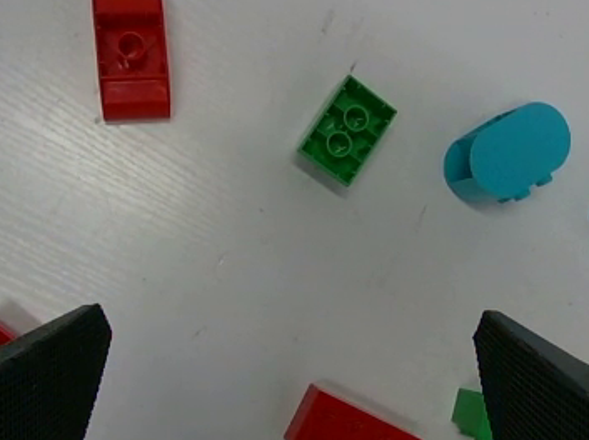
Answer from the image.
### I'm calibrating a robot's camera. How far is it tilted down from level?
around 77°

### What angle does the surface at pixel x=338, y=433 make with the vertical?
around 89°

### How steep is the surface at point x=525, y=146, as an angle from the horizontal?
around 1°

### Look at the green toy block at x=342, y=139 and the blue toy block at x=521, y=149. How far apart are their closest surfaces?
around 1.4 in

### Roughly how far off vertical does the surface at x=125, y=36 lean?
around 81°

